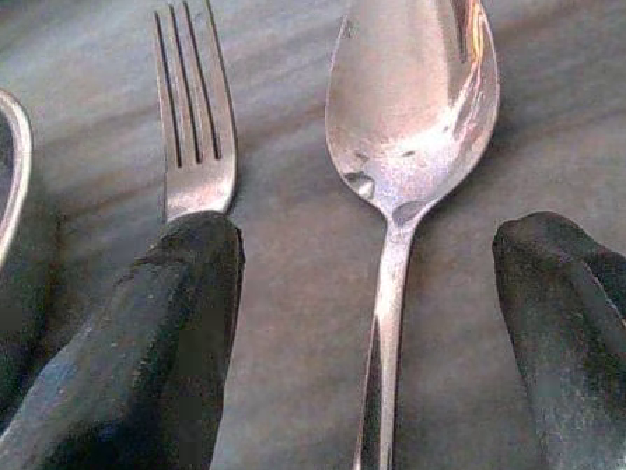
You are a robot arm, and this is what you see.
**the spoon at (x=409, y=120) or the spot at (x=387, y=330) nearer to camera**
the spot at (x=387, y=330)

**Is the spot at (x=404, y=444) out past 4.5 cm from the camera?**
yes

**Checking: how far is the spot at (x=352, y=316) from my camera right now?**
10.6 cm

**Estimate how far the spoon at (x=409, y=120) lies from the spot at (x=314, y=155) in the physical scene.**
2.4 cm

